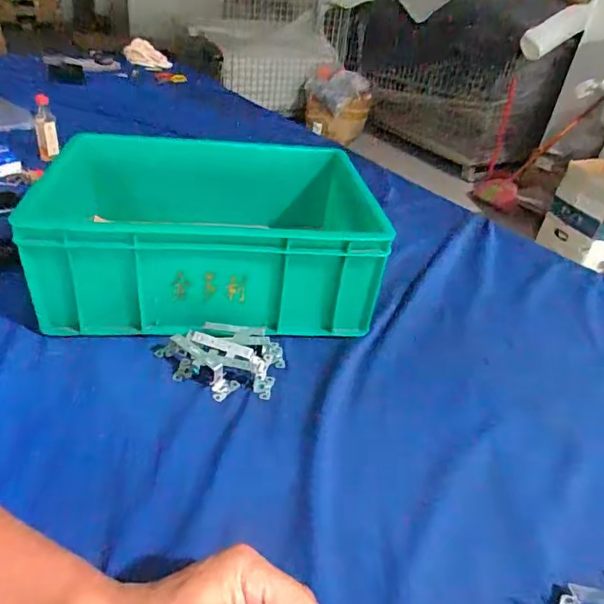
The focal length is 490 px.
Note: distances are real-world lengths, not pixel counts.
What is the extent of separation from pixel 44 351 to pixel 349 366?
349 mm

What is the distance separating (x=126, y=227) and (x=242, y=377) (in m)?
0.196

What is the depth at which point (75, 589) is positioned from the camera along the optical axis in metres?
0.286

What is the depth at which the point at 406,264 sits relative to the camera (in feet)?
2.591

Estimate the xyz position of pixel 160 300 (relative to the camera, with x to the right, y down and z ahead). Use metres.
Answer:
(-0.159, -0.002, 0.538)

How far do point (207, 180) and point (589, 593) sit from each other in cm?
64.8

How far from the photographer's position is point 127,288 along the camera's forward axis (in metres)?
0.522

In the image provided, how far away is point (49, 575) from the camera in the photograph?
291mm

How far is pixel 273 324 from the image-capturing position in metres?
0.583

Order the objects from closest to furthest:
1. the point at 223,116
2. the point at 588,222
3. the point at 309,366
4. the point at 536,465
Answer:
the point at 536,465 → the point at 309,366 → the point at 223,116 → the point at 588,222

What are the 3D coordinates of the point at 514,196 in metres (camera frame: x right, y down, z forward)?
(1.167, -0.583, 2.700)

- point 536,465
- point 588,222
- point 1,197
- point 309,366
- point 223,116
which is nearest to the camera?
point 536,465

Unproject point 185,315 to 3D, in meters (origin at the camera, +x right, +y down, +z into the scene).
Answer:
(-0.135, 0.015, 0.558)

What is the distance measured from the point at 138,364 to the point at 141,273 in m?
0.103

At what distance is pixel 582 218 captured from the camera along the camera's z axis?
82.88 inches

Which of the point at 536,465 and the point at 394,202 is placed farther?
the point at 394,202

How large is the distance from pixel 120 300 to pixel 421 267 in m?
0.470

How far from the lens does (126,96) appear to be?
4.831 feet

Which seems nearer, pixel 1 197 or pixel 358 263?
pixel 358 263

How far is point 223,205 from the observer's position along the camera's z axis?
757 millimetres

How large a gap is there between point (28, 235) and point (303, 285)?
11.30 inches

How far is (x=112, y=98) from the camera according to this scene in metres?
1.465

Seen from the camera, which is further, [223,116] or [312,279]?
[223,116]
